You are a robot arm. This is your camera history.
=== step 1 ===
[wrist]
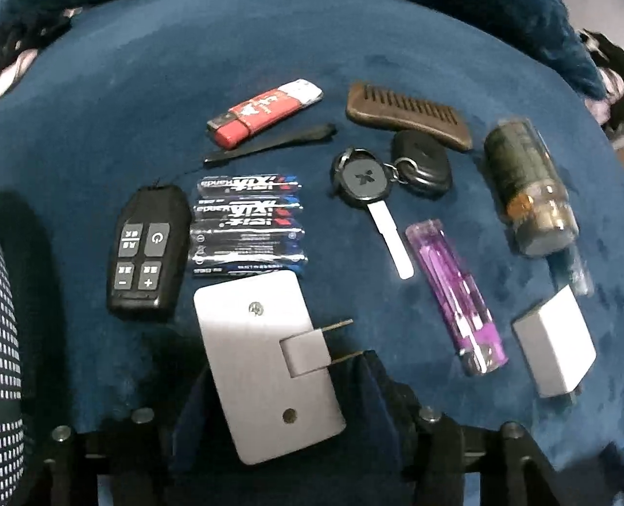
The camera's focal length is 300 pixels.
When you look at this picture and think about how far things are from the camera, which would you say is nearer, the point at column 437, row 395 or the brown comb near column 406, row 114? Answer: The point at column 437, row 395.
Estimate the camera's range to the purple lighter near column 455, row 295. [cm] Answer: 11.5 cm.
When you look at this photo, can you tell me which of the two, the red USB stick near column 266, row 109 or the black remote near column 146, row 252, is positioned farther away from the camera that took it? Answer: The red USB stick.
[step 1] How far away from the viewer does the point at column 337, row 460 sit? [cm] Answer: 8.7 cm.
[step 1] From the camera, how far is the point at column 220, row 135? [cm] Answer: 12.9 cm.
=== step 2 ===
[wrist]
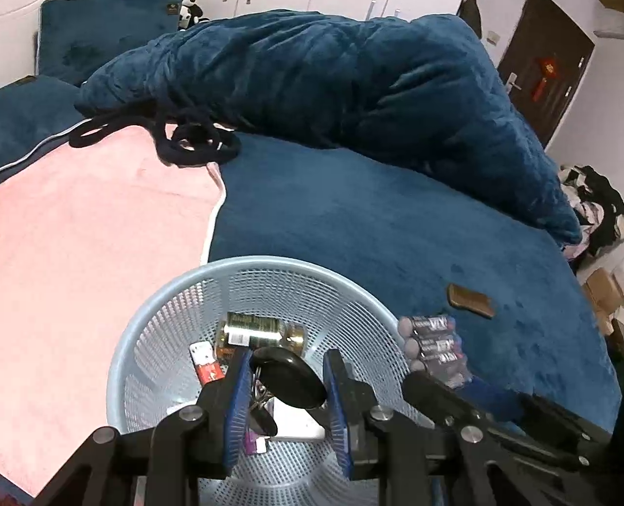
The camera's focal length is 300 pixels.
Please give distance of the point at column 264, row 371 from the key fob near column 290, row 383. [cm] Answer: 1.1 cm.
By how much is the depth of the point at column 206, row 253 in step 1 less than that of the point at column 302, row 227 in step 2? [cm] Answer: 35.8 cm.
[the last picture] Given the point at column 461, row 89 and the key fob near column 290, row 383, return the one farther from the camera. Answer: The point at column 461, row 89.
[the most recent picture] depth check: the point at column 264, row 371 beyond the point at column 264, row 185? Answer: Nope.
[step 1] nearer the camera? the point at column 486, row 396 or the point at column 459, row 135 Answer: The point at column 486, row 396.
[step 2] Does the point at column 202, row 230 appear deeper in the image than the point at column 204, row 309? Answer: Yep.
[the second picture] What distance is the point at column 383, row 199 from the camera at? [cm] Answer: 60.7 cm.
